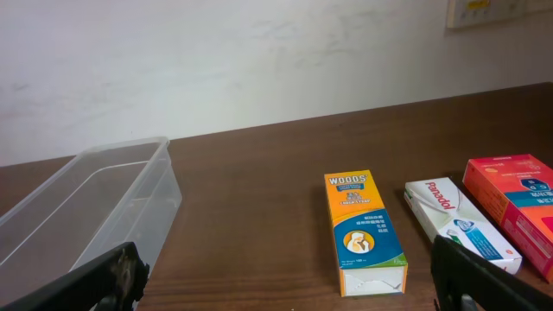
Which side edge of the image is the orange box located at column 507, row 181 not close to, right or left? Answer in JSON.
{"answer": "left"}
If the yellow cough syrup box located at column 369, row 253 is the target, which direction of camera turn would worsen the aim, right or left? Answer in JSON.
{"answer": "left"}
